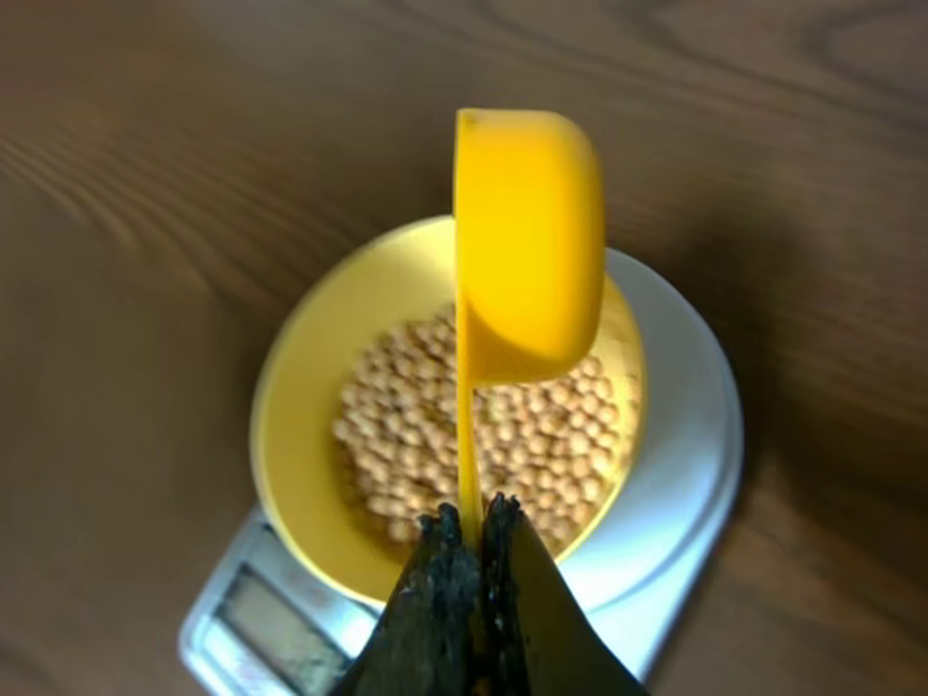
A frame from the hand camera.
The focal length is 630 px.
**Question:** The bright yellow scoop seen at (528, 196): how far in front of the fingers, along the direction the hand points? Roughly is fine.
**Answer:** Still 2 inches.

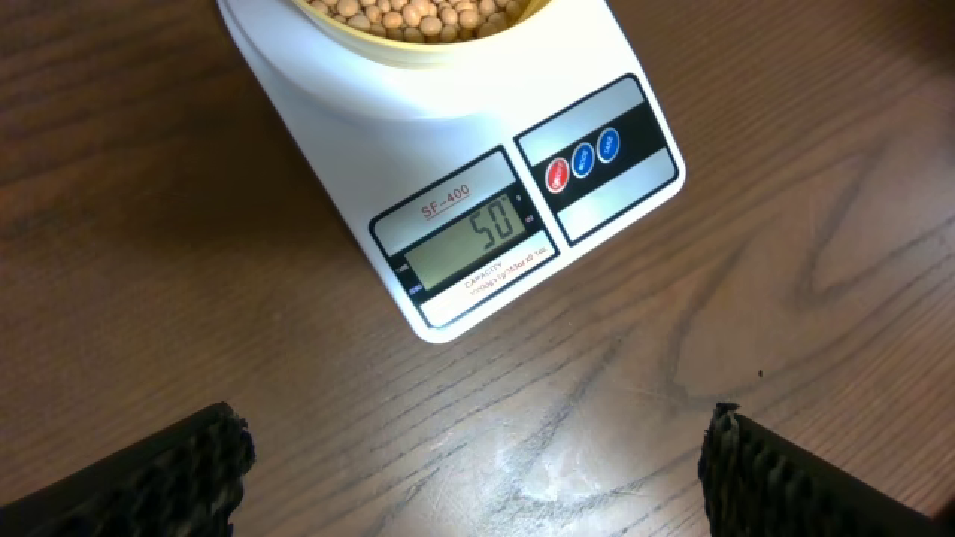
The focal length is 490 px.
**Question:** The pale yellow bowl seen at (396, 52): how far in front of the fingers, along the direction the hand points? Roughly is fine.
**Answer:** Still 4 inches.

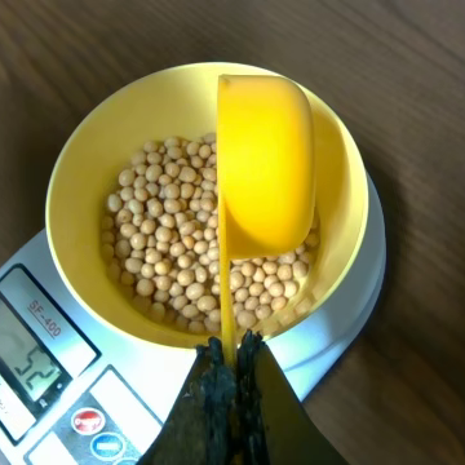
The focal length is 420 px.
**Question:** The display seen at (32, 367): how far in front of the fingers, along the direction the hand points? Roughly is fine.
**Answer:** Still 3 inches.

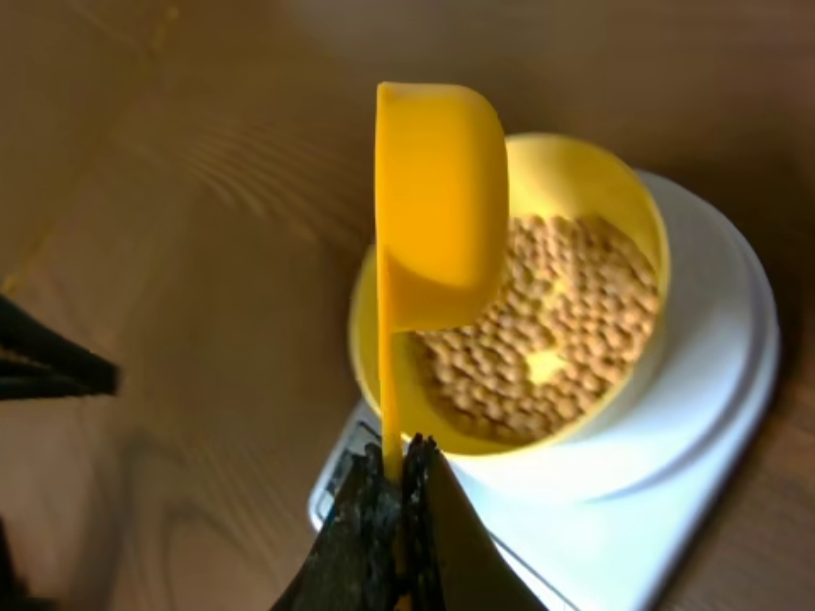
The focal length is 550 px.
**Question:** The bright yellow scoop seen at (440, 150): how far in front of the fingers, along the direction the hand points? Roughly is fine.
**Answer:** Still 2 inches.

